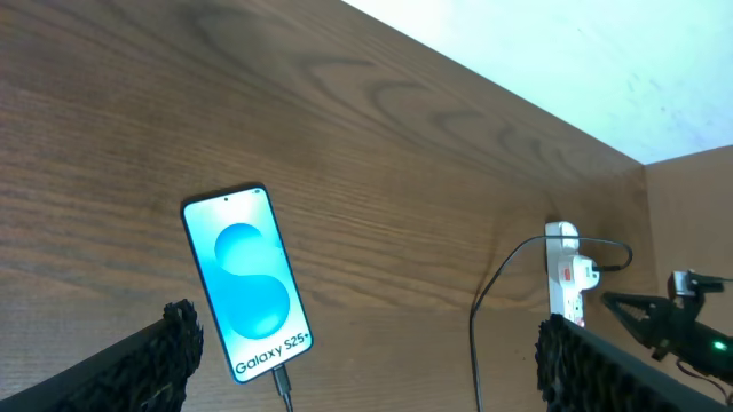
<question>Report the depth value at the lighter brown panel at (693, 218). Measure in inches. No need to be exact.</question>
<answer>around 31 inches</answer>
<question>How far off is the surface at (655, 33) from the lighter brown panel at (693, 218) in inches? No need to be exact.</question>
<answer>around 21 inches</answer>
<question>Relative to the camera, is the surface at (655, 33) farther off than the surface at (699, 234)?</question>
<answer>no</answer>
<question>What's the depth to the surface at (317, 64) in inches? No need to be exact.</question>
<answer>around 16 inches</answer>
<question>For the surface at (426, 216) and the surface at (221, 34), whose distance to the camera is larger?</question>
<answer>the surface at (426, 216)</answer>
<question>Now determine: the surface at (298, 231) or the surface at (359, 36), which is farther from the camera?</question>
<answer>the surface at (359, 36)</answer>
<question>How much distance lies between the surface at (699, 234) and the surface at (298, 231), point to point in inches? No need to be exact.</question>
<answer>around 34 inches</answer>
